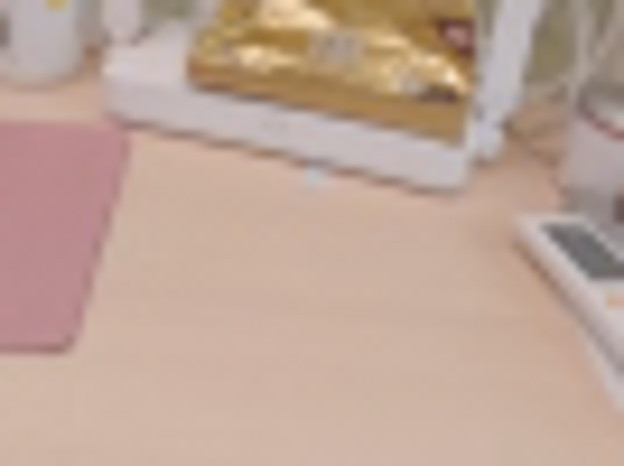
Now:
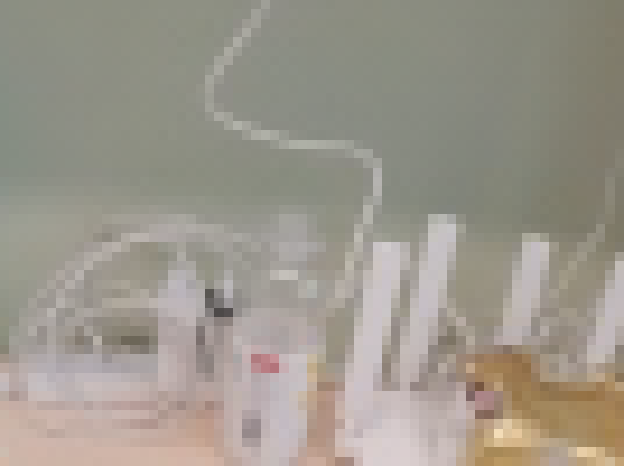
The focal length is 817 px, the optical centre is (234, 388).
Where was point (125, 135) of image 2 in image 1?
out of view
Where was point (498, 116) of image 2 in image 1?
out of view
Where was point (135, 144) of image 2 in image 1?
out of view
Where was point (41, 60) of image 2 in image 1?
out of view
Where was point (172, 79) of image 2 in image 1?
out of view
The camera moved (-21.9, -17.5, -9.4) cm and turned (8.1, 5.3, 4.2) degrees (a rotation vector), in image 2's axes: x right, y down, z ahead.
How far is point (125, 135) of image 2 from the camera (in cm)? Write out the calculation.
Same point in image 1: out of view, so can't triangulate
Depth ≈ 60.4 cm
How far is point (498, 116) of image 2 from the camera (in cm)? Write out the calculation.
Same point in image 1: out of view, so can't triangulate
Depth ≈ 61.3 cm
